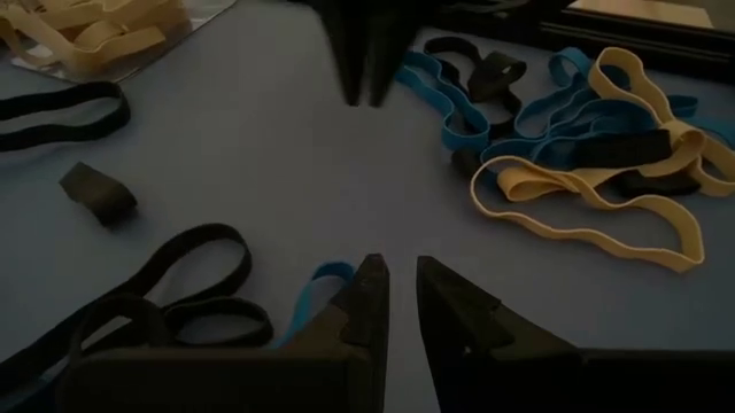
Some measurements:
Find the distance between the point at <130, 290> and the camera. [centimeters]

20.5 centimeters

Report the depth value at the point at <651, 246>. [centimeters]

24.5 centimeters

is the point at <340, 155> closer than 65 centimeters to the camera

yes

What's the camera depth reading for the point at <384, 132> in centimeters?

31.1 centimeters

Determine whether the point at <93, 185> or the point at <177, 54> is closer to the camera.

the point at <93, 185>

